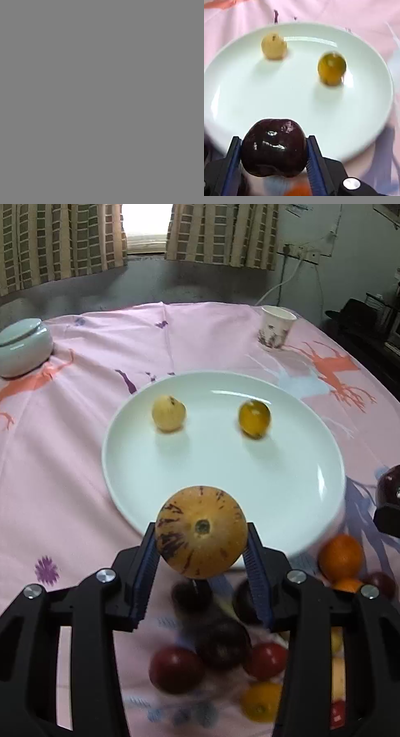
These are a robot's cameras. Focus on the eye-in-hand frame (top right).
Question: The dark purple fruit near x=273, y=146: how wide?
Answer: 3.2 centimetres

Question: The plate near x=296, y=99 from the dark purple fruit near x=273, y=146, distance?
Answer: 18.7 centimetres

Question: If I'm looking through this camera, how far away is the dark purple fruit near x=273, y=146?
Answer: 10.3 centimetres

